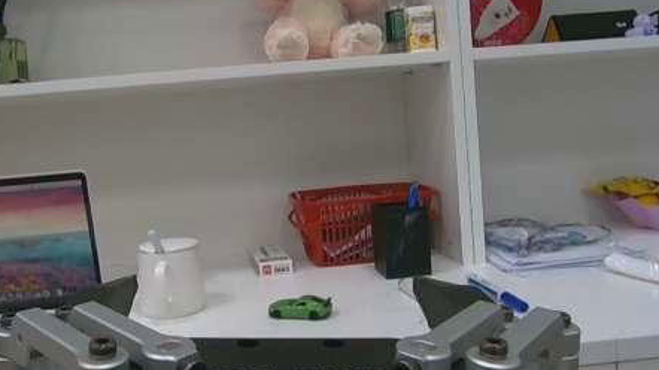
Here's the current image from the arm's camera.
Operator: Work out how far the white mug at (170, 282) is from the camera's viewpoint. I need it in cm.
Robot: Roughly 79 centimeters.
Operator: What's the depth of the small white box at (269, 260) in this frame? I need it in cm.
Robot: Close to 100 centimeters.
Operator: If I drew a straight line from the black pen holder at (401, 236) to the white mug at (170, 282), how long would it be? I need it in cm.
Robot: About 36 centimeters.
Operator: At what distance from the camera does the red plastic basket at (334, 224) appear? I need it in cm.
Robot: Its depth is about 99 centimeters.
